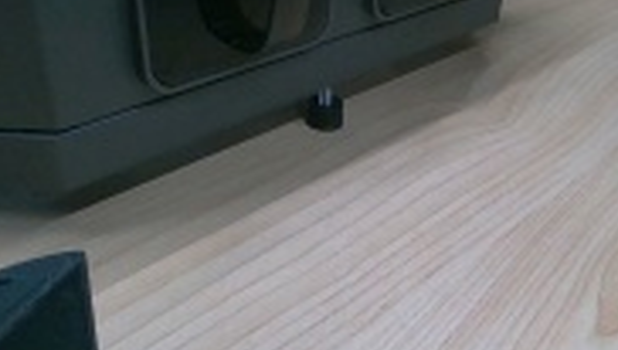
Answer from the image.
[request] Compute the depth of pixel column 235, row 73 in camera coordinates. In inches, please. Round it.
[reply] Roughly 11 inches.
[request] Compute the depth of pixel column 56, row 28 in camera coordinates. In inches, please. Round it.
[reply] Roughly 8 inches.
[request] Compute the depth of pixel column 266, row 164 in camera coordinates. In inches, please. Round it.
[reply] Roughly 12 inches.
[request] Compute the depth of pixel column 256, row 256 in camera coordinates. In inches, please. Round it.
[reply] Roughly 10 inches.
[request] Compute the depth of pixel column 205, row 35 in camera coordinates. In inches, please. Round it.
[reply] Roughly 10 inches.
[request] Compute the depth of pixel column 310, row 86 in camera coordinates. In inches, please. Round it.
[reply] Roughly 12 inches.
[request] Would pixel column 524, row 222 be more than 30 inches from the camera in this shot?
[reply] No
